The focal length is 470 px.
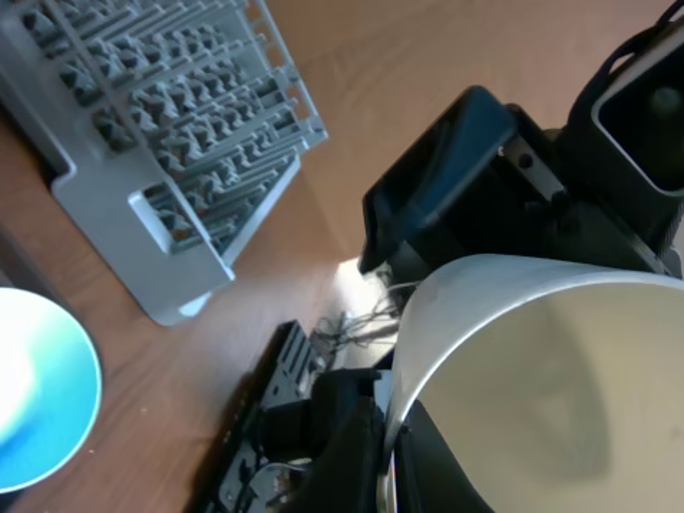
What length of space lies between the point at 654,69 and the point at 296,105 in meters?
0.751

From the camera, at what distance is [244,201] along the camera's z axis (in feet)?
1.994

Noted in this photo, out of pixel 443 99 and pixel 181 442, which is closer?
pixel 181 442

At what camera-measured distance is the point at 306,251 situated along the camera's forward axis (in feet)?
2.807

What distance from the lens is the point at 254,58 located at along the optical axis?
0.797 metres

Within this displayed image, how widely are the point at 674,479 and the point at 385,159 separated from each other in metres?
0.861

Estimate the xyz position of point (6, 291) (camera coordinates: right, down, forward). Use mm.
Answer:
(-208, 22, 307)

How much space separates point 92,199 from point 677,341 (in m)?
0.435

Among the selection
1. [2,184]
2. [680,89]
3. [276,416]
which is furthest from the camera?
[276,416]

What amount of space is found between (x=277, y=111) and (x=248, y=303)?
0.348m

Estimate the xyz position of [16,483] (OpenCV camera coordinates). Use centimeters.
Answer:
(-18.6, 13.0, 28.2)

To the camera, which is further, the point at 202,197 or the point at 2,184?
the point at 202,197

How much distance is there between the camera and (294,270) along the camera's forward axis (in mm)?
789

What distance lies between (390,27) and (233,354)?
0.622 m

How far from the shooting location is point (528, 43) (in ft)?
2.602

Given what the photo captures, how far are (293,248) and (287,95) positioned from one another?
0.880ft

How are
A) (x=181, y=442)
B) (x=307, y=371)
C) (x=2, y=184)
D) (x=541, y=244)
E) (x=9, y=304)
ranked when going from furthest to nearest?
1. (x=307, y=371)
2. (x=181, y=442)
3. (x=2, y=184)
4. (x=9, y=304)
5. (x=541, y=244)

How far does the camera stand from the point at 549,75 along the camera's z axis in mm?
809

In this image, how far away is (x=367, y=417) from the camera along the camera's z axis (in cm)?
8.3

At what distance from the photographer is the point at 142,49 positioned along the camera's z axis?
0.527 meters

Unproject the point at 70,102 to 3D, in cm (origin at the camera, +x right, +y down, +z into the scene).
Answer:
(-21.2, -12.1, 38.3)

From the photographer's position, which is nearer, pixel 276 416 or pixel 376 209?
pixel 376 209

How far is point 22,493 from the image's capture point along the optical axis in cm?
32.1
